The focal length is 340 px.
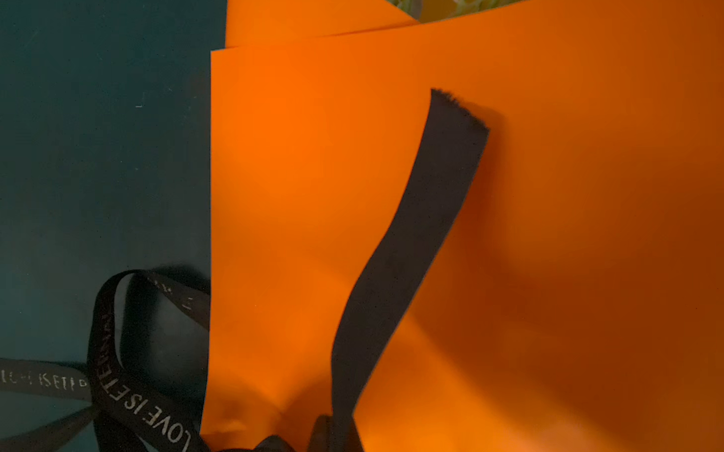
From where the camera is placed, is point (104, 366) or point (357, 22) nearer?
point (357, 22)

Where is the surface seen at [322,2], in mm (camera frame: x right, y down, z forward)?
(-16, -81, 134)

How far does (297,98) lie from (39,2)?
0.912 feet

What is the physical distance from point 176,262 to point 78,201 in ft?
0.327

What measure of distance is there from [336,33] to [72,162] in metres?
0.233

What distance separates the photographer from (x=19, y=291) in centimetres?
23.7

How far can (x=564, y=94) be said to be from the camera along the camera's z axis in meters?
0.110

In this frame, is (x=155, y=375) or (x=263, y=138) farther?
(x=155, y=375)

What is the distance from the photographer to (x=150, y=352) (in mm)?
210

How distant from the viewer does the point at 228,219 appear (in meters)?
0.153

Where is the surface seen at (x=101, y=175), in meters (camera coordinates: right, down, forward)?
(-0.191, -0.035, 0.226)

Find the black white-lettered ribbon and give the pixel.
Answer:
(399, 243)

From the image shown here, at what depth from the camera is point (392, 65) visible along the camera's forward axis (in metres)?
0.127

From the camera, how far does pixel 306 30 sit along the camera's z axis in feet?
0.446

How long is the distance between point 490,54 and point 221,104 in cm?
11.0

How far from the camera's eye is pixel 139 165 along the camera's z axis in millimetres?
220

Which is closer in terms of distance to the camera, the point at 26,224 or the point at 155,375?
the point at 155,375

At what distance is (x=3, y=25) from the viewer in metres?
0.251
